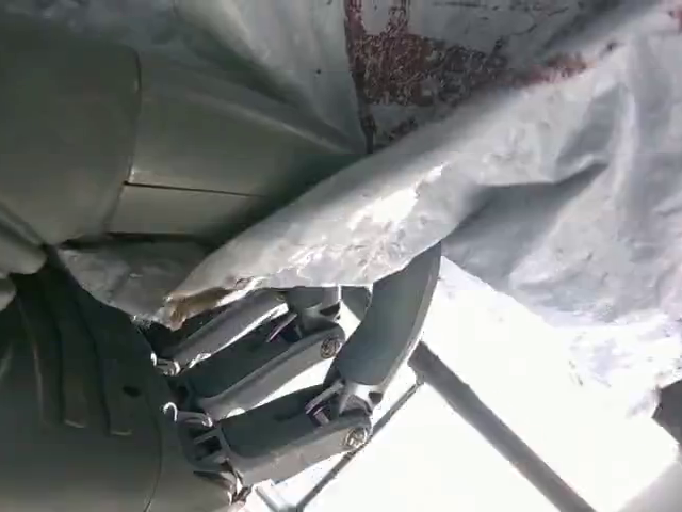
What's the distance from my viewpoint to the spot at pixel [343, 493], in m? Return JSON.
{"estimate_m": 3.02}

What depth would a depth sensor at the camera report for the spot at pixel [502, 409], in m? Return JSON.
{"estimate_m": 2.68}

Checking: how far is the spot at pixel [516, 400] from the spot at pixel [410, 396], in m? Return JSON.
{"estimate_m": 0.62}

